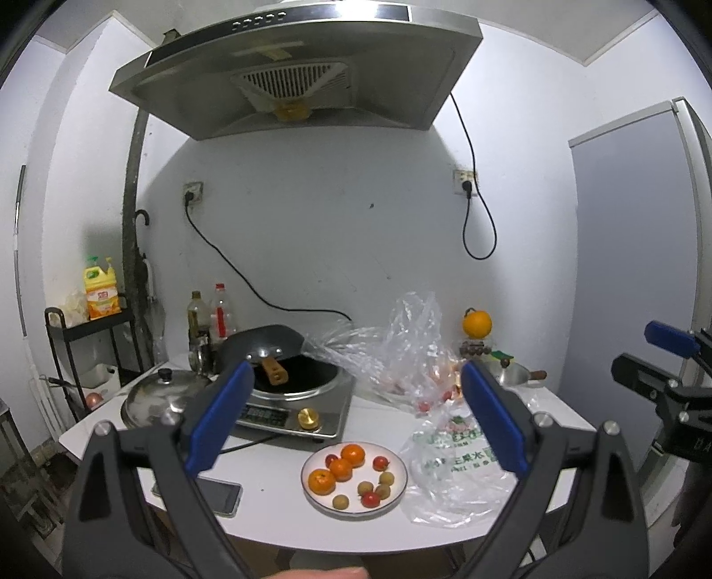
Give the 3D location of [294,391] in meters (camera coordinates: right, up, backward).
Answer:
(-0.129, -0.226, -0.557)

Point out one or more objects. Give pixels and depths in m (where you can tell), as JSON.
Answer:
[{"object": "plate", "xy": [399, 490], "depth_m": 0.341}, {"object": "table", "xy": [276, 526]}]

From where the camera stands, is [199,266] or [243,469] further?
[199,266]

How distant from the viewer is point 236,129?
829 millimetres

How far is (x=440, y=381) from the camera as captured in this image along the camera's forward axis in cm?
63.5

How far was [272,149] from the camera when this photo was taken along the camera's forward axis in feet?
2.812

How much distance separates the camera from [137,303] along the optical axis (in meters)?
0.854

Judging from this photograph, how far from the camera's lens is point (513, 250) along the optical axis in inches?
34.65

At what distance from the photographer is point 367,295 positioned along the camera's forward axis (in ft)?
2.999

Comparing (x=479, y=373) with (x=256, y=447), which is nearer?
(x=479, y=373)

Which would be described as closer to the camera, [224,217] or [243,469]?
[243,469]

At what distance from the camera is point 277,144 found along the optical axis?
85.4 centimetres

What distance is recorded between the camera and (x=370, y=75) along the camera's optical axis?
56.9 cm

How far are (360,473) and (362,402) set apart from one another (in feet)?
0.886

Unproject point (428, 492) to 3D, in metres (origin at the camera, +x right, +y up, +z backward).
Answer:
(0.126, -0.345, -0.350)

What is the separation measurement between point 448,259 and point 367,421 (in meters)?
0.590

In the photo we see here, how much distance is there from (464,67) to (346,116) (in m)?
0.482

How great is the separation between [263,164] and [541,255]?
1104 mm
